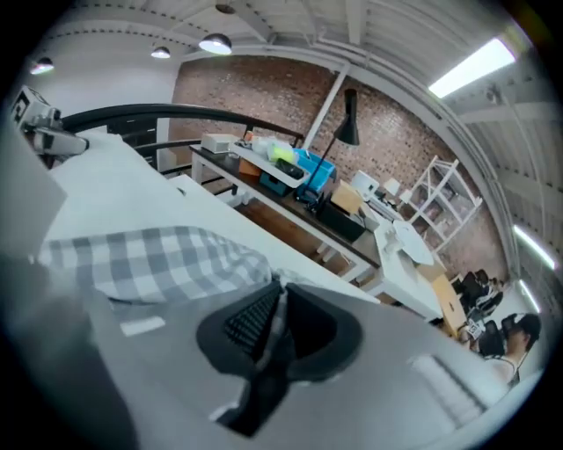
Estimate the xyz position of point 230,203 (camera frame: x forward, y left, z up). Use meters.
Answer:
(1.479, 0.611, 0.185)

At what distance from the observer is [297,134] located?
2102 mm

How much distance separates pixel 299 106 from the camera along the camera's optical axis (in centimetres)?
210.8

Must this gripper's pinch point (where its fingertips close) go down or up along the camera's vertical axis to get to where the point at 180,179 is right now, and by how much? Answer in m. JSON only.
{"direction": "up", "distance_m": 0.192}

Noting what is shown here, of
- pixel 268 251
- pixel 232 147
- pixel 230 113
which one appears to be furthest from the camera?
pixel 230 113

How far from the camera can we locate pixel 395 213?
164.1 centimetres

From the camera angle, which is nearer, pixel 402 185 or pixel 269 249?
pixel 269 249

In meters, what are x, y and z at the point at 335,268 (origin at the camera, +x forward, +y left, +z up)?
(1.453, -0.625, -0.582)

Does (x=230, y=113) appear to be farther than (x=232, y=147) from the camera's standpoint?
Yes

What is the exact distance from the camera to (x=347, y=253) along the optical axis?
1.765ft

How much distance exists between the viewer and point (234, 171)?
0.610 meters

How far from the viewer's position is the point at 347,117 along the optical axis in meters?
0.417

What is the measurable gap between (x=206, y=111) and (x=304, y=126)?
2.171 m

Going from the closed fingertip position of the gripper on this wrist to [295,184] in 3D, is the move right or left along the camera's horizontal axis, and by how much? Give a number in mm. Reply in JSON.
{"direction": "right", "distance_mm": 57}

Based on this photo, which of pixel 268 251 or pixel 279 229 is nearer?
pixel 268 251

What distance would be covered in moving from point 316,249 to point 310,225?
3.787 ft

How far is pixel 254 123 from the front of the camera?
1.100 meters

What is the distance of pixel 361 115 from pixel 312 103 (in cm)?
91.3

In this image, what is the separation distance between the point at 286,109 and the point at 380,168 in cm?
214.3

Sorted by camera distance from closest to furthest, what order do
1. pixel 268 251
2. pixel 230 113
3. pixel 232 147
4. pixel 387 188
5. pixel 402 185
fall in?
pixel 268 251
pixel 232 147
pixel 230 113
pixel 387 188
pixel 402 185

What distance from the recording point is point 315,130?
2.098 m

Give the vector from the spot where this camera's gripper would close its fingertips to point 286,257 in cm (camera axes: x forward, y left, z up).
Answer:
(22.4, -1.7, -4.3)

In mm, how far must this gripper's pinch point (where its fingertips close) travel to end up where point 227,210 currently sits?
318

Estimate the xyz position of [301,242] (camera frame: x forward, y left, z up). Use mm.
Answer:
(1611, -231, -282)

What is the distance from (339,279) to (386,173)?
2.592 meters

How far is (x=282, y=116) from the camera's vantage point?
2.317 metres

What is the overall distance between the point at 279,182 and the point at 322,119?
226.4cm
